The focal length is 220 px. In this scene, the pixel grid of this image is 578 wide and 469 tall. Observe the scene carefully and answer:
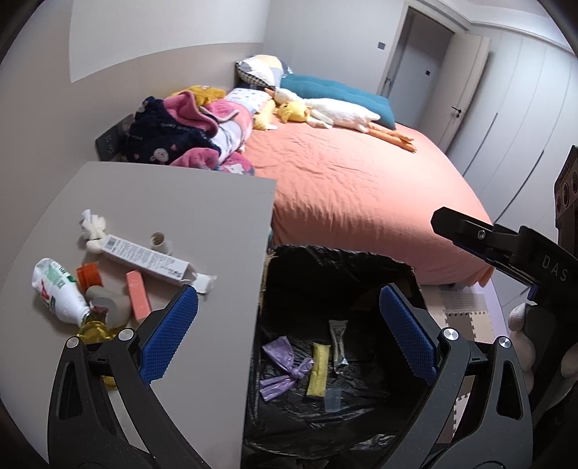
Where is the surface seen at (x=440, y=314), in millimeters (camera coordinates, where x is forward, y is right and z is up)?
(1071, 933, -520)

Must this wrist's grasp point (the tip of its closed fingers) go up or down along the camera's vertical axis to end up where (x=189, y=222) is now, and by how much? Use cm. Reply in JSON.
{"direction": "up", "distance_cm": 4.6}

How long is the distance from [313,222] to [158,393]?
76.3cm

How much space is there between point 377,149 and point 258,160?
2.606 ft

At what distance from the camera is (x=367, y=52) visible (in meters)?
1.955

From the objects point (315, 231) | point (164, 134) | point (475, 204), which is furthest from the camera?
point (475, 204)

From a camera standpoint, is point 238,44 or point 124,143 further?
point 238,44

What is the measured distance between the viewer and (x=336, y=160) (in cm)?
108.3

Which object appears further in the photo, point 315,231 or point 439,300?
point 439,300

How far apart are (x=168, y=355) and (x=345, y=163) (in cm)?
113.1

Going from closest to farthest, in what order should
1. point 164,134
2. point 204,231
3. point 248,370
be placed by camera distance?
1. point 248,370
2. point 204,231
3. point 164,134

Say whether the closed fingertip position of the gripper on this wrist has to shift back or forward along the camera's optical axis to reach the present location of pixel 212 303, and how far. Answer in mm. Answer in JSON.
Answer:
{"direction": "forward", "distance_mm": 111}

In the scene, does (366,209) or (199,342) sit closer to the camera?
(199,342)

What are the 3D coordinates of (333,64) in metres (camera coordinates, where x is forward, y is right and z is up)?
(2.127, 0.539, 2.013)

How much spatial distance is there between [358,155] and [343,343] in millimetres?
1014

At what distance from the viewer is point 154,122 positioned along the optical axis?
0.456m

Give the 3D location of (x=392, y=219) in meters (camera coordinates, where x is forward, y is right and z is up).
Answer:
(0.886, 0.443, 0.045)

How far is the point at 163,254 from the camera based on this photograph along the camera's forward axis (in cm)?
25.9

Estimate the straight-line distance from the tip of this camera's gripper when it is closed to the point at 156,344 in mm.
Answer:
83

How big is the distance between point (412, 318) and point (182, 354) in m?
0.224

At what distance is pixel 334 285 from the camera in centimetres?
47.8

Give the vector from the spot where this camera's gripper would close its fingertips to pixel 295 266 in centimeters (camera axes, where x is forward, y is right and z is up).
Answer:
(31.6, 1.2, -3.9)

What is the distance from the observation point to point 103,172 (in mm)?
350

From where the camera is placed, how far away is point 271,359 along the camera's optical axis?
1.491 ft

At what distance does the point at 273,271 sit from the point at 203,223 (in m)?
0.191

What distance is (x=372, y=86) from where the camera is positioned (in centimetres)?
228.0

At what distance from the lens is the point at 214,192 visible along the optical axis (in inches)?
14.30
